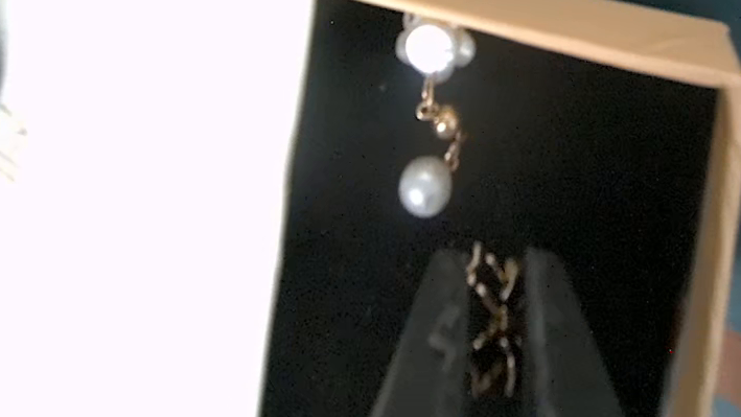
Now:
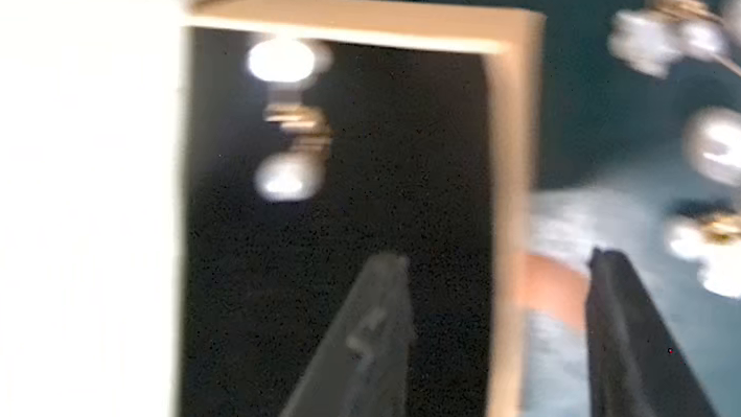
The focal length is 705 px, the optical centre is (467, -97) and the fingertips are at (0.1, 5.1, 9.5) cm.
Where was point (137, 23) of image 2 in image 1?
out of view
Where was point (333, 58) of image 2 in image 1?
[476, 51]
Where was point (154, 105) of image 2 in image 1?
[275, 83]
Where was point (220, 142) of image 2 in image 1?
[333, 133]
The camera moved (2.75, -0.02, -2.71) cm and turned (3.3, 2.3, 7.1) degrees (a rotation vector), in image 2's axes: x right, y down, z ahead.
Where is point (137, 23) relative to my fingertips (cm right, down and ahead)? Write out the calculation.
In image 1: out of view, so can't triangulate
Depth ≈ 13.0 cm
Right of the camera = (x - centre x) × depth / focal length = (137 - 467) × 13.0 / 705 = -6.1 cm
Down from the camera = (y - centre y) × depth / focal length = (23 - (-97)) × 13.0 / 705 = 2.2 cm
From the fingertips = (right, down, depth) - fingertips = (-6.1, 2.2, 13.0) - (0.1, 5.1, 9.5) = (-6.2, -2.9, 3.5) cm
Between the fingers? no
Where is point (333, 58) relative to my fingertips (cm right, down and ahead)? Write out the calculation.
In image 1: (476, 51)
Lens distortion: small
With the camera's turn undone = (476, 51) rotated by (-3.3, -2.3, -7.1) degrees = (469, 93)
Shift in x = 469 - 333 = 136 px
Pixels from centre = 469 - 467 = 2 px
Depth = (focal length × move right - pixels from centre × move ahead) / shift = (705 × 2.75 - 2 × (-2.71)) / 136 = (1938.75 - (-5.42)) / 136 = 1944.17 / 136 = 14.3 cm
Right of the camera ≈ -2.7 cm
Down from the camera ≈ 2.9 cm
From the fingertips = (right, down, depth) - fingertips = (-2.7, 2.9, 14.3) - (0.1, 5.1, 9.5) = (-2.8, -2.2, 4.8) cm
Between the fingers? no
